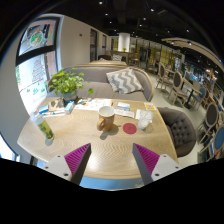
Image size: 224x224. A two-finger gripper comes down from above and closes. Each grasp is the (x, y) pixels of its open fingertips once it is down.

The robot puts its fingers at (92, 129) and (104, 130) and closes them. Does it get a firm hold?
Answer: No

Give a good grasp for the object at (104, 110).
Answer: [[98, 118], [115, 117]]

